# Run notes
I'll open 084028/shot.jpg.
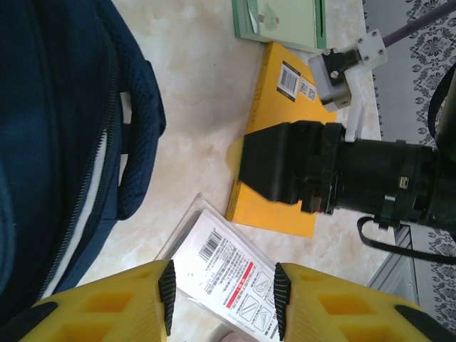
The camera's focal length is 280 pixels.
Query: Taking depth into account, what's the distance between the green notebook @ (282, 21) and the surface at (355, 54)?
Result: 17 cm.
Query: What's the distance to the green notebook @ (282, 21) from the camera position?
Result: 34 cm.
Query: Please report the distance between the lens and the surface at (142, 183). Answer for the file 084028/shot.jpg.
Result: 18 cm.
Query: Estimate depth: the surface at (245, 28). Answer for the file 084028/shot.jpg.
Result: 31 cm.
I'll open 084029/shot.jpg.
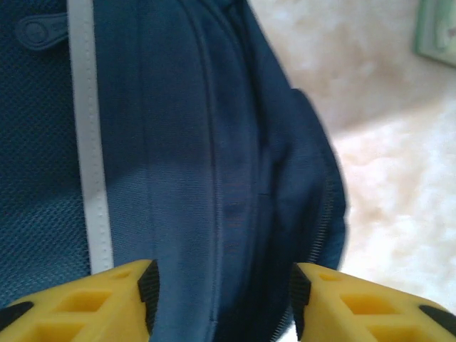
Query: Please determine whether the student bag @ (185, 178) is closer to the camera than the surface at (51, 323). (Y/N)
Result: N.
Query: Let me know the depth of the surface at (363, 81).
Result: 25 cm.
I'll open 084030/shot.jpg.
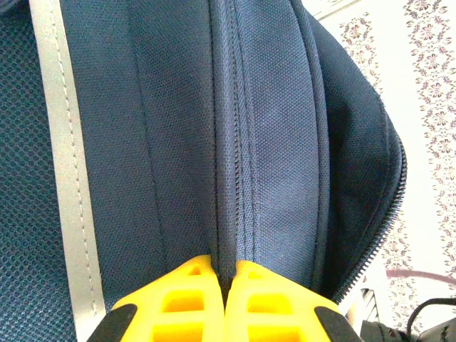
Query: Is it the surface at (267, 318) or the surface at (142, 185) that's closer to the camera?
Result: The surface at (267, 318).
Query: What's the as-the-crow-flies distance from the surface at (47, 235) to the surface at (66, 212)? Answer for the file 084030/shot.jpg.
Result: 1 cm.
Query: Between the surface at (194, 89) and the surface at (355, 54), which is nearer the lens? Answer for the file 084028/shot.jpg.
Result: The surface at (355, 54).
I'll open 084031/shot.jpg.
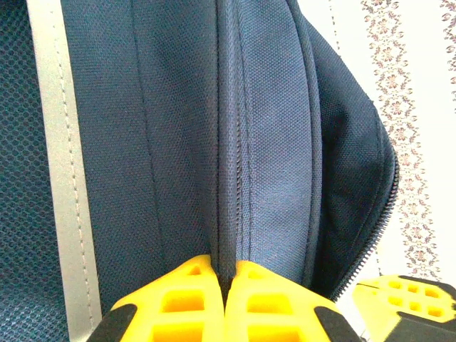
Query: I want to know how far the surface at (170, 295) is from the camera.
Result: 7 cm.
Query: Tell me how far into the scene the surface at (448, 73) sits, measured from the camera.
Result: 54 cm.
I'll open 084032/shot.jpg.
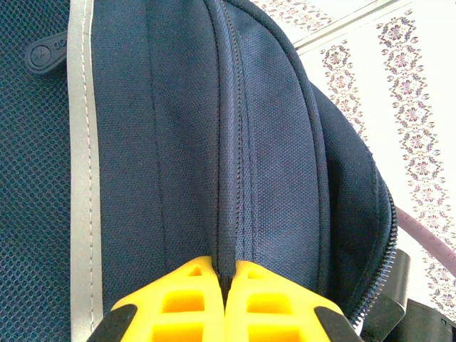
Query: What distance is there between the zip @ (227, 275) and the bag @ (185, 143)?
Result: 5 cm.
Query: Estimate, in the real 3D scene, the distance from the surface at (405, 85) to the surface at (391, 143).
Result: 13 cm.
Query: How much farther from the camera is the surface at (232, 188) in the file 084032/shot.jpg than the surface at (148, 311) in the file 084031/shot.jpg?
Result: 3 cm.
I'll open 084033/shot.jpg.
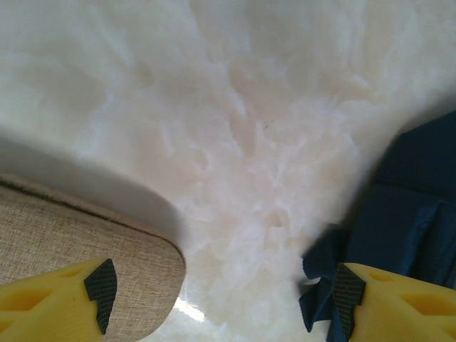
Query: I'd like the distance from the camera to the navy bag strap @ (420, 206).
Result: 16 cm.
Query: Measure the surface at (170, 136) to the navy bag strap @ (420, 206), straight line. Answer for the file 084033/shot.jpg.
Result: 15 cm.
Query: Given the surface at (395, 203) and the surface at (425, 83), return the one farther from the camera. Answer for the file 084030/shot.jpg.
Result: The surface at (425, 83).
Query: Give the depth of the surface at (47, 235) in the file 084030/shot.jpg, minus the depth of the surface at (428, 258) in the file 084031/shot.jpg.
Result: -55 cm.
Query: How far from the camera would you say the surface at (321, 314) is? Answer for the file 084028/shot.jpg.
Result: 6 cm.
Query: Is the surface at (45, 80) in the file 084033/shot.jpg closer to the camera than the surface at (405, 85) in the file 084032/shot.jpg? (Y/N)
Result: Y.
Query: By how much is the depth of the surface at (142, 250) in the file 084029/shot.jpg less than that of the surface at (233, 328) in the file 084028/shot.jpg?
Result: 16 cm.
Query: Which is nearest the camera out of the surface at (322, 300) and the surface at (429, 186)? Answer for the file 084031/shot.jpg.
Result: The surface at (322, 300).
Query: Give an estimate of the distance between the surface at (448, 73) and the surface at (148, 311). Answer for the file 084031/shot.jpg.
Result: 70 cm.
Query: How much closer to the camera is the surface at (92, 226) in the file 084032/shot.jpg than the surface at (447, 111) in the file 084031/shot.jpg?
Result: 45 cm.
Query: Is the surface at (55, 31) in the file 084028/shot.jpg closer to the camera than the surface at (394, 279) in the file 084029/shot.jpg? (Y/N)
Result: Y.
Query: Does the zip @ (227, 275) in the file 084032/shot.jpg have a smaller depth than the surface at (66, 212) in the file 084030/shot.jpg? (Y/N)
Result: Y.
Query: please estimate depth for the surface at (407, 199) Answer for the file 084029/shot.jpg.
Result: 27 cm.
